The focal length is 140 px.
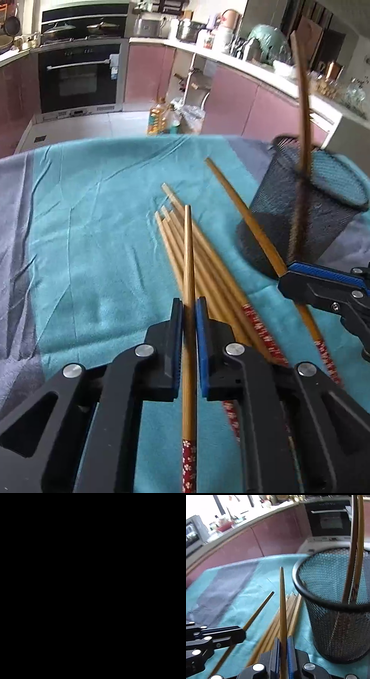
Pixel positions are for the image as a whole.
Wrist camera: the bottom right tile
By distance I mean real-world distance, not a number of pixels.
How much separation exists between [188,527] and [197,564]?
1.086 ft

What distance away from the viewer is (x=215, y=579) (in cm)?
41.2

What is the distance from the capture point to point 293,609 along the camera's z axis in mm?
207

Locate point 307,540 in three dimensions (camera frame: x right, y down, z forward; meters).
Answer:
(0.521, -0.845, 2.306)

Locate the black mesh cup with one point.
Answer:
(345, 614)

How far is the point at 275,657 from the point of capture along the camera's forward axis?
83 millimetres

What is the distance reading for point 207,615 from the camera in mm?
276

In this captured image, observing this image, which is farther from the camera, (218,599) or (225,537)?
(225,537)

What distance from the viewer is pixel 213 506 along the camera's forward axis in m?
1.384

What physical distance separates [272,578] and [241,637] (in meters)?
0.170

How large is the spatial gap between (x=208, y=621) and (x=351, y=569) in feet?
0.906

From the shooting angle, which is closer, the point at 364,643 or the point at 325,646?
the point at 364,643

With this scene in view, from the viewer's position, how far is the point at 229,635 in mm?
140

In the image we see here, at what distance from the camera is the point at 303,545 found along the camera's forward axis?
2.176 m

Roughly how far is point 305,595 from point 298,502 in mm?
2320

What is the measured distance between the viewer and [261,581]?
302mm

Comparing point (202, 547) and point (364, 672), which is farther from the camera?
point (202, 547)

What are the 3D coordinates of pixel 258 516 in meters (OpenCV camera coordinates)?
(-0.190, -0.683, 1.167)
